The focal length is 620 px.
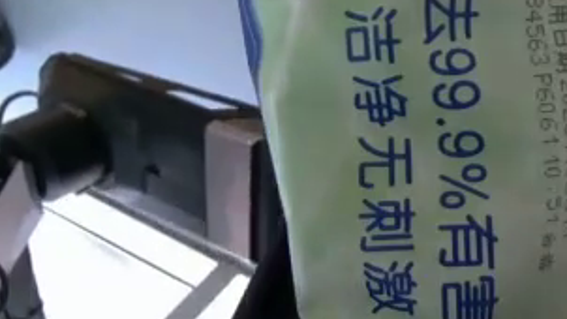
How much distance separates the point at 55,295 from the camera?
2184 mm

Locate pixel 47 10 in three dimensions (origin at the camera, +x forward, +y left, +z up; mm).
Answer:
(1757, 599, 386)

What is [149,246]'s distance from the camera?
2.253 metres

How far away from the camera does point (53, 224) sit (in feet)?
7.882

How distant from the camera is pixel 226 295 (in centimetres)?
201.5

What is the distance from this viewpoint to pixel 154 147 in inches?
24.31

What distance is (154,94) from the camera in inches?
23.54

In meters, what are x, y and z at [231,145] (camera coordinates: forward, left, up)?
(0.560, 0.043, 0.012)

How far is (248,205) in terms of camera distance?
0.580 meters

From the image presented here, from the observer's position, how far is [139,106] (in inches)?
23.99

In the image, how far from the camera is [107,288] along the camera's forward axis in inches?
85.18
